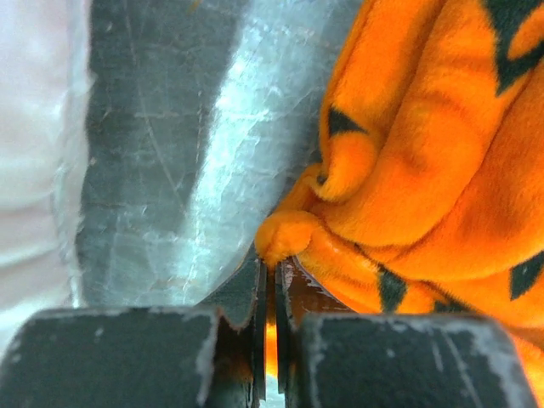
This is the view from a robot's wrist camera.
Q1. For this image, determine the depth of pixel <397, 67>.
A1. 0.111 meters.

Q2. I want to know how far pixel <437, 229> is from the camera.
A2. 0.111 meters.

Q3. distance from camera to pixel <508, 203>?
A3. 0.098 meters.

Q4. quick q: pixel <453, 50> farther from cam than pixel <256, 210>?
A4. No.

